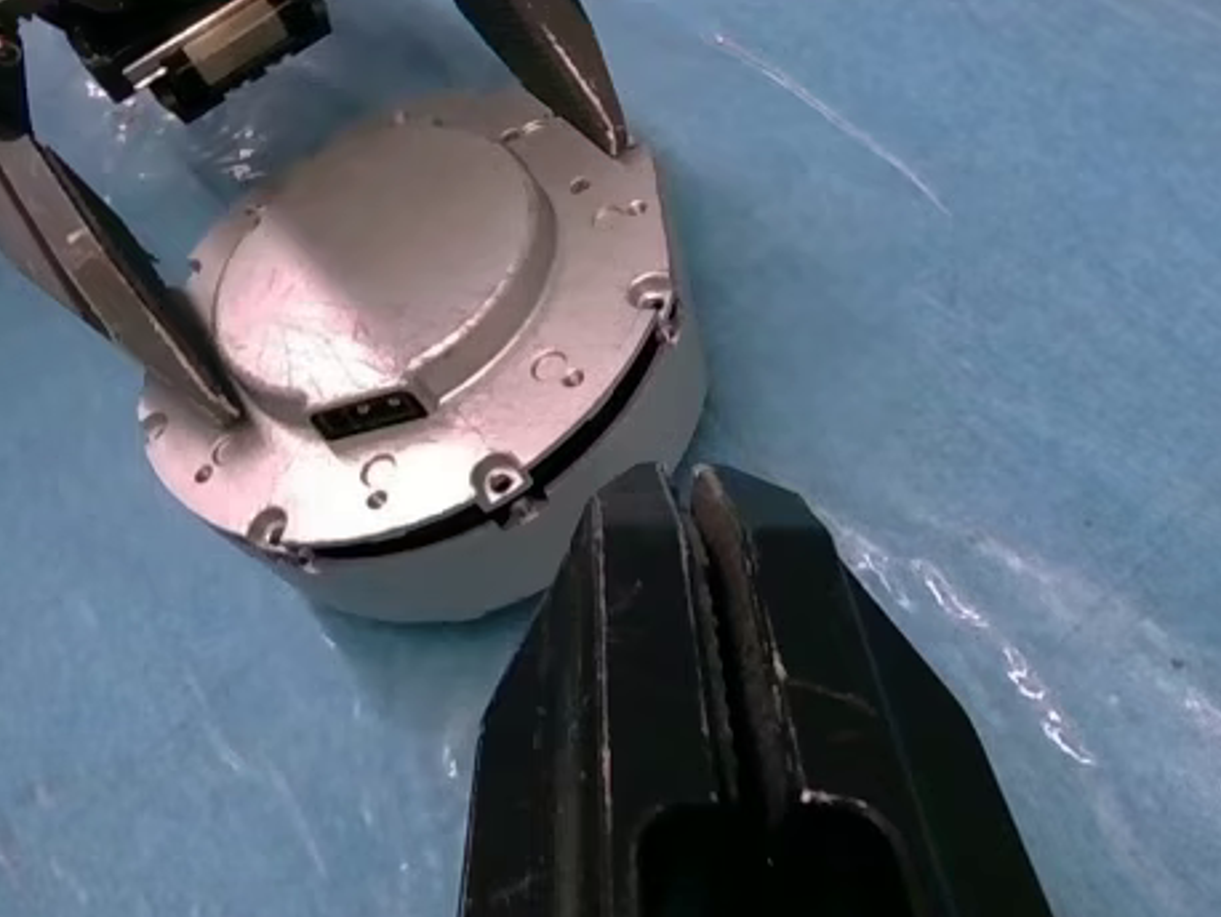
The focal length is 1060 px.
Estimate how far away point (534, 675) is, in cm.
7.2
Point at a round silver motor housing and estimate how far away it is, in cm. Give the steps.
Position in the image: (449, 318)
Edge pixels: (240, 537), (646, 156)
Span in the image = sqrt((646 - 240)^2 + (537 - 156)^2) = 557 px
Actual span: about 8.4 cm
Distance from the camera = focal length * actual span / span in the image = 1060 * 8.4 / 557 = 16.0 cm
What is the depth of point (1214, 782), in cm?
13.5
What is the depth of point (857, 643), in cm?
7.0
